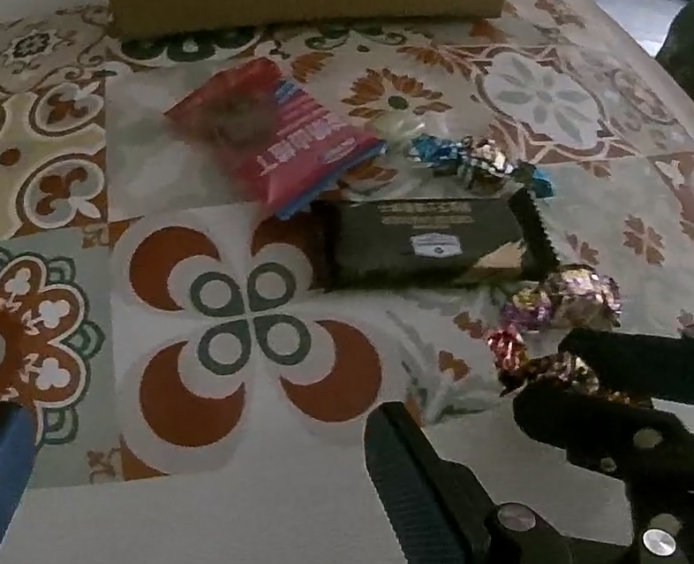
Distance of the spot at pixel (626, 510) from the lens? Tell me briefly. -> The spot at pixel (626, 510) sits 16 cm from the camera.
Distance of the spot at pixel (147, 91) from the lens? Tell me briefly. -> The spot at pixel (147, 91) sits 23 cm from the camera.
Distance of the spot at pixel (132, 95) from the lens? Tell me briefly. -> The spot at pixel (132, 95) sits 23 cm from the camera.
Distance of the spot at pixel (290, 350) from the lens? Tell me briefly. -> The spot at pixel (290, 350) sits 17 cm from the camera.
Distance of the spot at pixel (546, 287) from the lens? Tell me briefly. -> The spot at pixel (546, 287) sits 18 cm from the camera.
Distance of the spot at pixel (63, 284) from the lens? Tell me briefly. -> The spot at pixel (63, 284) sits 17 cm from the camera.
